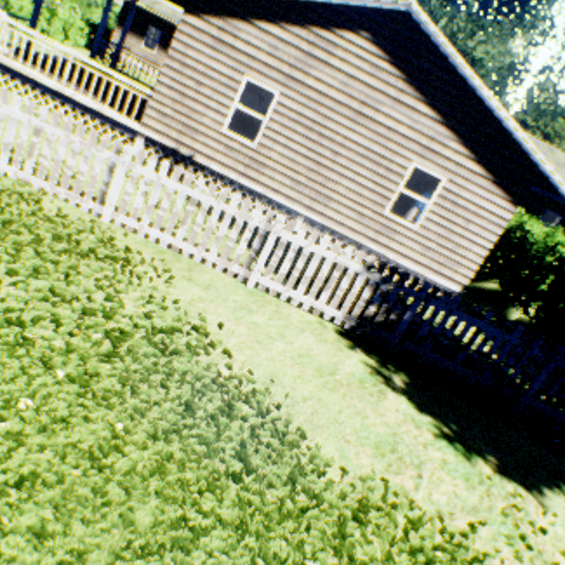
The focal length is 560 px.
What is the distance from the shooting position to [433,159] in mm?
15187

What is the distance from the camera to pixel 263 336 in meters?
7.33

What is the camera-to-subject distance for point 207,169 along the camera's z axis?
15858 millimetres

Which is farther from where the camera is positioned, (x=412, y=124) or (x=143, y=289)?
(x=412, y=124)

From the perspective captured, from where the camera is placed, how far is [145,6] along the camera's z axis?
36773 mm

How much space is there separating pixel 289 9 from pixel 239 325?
10339 millimetres

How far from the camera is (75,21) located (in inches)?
1453

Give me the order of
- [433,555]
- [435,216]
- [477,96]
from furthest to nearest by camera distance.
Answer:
[435,216]
[477,96]
[433,555]

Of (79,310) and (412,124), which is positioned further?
(412,124)

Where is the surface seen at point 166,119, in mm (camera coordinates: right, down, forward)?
(-3214, -4452, 15451)

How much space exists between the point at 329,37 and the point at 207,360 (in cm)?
1120

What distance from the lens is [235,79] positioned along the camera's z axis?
1501 centimetres

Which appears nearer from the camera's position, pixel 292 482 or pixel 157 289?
pixel 292 482

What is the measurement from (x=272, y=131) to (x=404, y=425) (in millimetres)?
10403

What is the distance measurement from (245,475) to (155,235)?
4812 mm

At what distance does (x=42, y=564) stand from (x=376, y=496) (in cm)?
308

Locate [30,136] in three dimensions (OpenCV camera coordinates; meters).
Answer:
(-4.92, -2.82, 10.88)

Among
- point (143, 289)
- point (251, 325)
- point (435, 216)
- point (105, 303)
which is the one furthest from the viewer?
point (435, 216)

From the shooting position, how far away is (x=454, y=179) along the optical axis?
15.3 metres

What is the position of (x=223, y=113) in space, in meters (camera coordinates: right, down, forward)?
(-1.62, -4.53, 15.29)

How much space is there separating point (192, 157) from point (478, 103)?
7687 mm

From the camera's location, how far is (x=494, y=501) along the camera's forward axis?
6.24 meters

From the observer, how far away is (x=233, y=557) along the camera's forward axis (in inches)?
148
